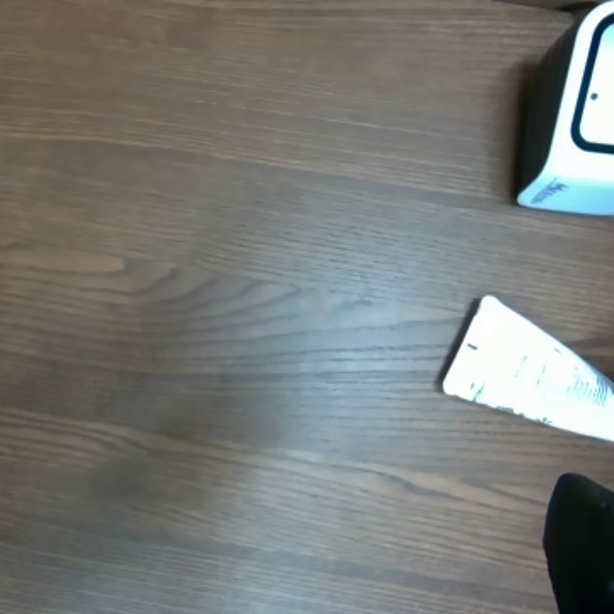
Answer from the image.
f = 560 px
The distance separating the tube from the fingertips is 37.3 centimetres.
